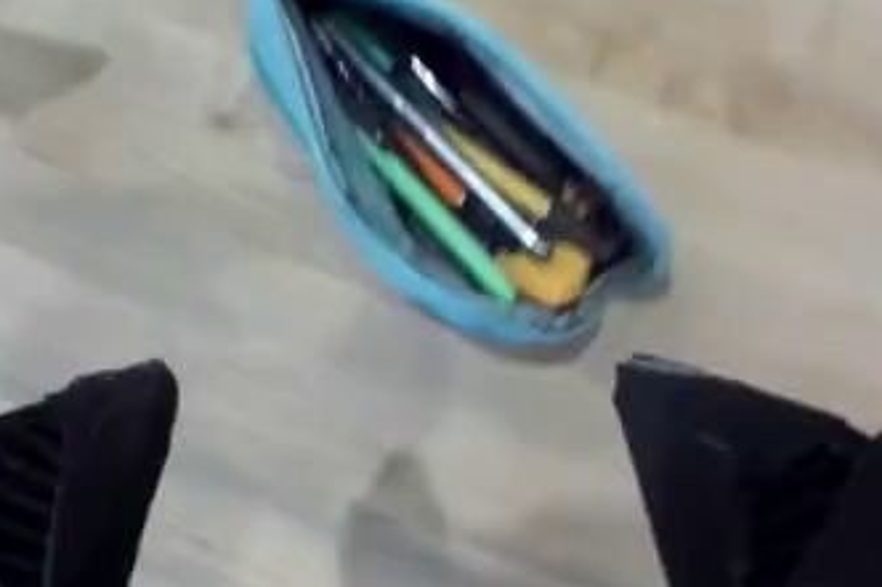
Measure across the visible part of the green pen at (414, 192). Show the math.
Actual span ~ 9.8 cm
Endpoints: (358, 130), (511, 300)
Span in pixels = sqrt((511 - 358)**2 + (300 - 130)**2) = 229 px
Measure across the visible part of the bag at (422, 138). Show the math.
Actual span ~ 9.5 cm
Endpoints: (337, 216), (517, 54)
Span in pixels = sqrt((517 - 337)**2 + (216 - 54)**2) = 242 px
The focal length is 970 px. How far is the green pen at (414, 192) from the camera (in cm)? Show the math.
Distance from the camera = focal length * actual span / span in pixels = 970 * 9.8 / 229 = 41.5 cm
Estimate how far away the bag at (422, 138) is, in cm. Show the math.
Distance from the camera = focal length * actual span / span in pixels = 970 * 9.5 / 242 = 38.1 cm
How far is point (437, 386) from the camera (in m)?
0.448
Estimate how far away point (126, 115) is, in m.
0.486
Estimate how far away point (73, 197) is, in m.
0.480
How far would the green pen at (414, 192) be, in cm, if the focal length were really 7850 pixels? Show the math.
Distance from the camera = focal length * actual span / span in pixels = 7850 * 9.8 / 229 = 335.9 cm
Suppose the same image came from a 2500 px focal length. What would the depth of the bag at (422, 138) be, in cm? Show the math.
Distance from the camera = focal length * actual span / span in pixels = 2500 * 9.5 / 242 = 98.1 cm
